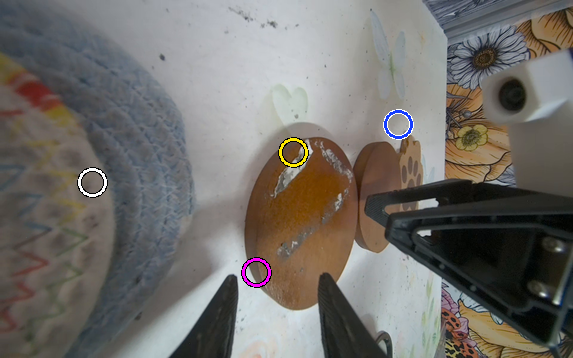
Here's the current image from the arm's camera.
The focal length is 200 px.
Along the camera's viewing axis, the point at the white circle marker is 2.4 inches out.
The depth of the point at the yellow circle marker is 4.8 inches.
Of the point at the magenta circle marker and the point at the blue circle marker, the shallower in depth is the point at the magenta circle marker.
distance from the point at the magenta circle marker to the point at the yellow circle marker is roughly 2.7 inches
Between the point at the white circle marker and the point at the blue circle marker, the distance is 12.1 inches.
